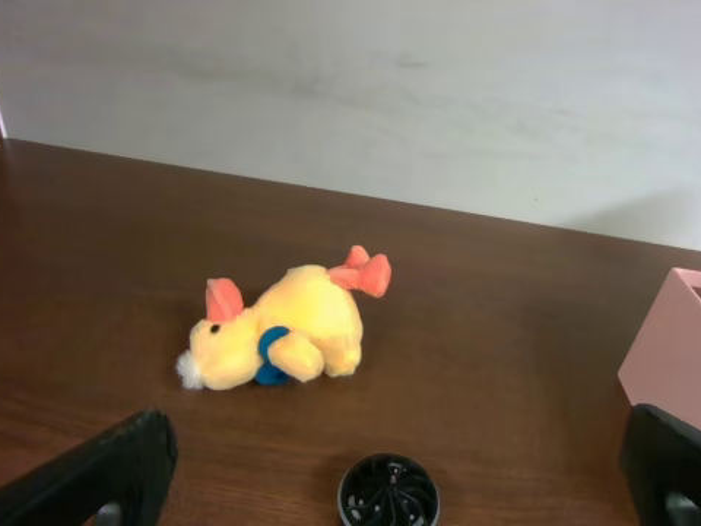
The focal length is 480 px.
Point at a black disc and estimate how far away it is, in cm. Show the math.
Location: (389, 496)
Endpoints: (339, 490), (435, 490)
Apparent size = 435 − 339 = 96 px
Real size ≈ 5.0 cm
Distance = focal length × real size ÷ apparent size = 480 × 5.0 ÷ 96 = 25.0 cm
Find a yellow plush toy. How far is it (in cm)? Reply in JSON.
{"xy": [272, 342], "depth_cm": 30.1}
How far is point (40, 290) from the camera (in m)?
0.369
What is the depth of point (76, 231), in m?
0.448
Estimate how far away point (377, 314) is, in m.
0.406
